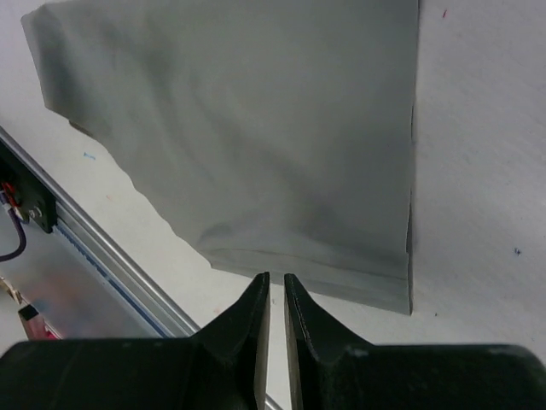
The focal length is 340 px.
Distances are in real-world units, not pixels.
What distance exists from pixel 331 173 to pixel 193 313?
21.1 cm

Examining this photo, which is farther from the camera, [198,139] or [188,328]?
[188,328]

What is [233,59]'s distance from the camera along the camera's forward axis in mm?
146

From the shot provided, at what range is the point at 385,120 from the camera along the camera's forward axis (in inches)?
4.87

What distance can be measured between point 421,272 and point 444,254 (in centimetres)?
1.5

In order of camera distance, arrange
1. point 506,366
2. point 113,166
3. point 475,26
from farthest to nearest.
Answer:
1. point 113,166
2. point 475,26
3. point 506,366

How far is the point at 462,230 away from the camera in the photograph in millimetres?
127

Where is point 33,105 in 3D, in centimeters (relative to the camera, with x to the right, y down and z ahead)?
(-20.3, -8.6, 27.3)

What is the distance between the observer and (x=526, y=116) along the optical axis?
10.0cm

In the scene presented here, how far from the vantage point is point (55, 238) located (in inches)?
15.67

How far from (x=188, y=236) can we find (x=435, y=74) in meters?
0.186

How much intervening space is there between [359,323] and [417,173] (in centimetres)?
9.6

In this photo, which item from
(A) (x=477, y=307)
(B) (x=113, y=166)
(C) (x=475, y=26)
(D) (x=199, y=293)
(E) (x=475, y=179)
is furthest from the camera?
(D) (x=199, y=293)

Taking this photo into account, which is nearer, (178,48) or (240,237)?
(178,48)

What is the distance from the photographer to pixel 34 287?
1.987ft

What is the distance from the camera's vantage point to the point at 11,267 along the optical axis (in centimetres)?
63.3

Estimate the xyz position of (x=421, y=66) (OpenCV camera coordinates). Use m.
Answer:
(0.046, -0.047, 0.109)

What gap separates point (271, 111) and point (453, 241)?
9.3 centimetres

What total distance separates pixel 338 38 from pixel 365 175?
0.174 ft

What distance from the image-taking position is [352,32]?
0.115m

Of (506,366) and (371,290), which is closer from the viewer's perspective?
(506,366)

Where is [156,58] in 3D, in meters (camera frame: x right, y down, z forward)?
(-0.064, -0.078, 0.171)

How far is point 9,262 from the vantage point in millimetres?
621
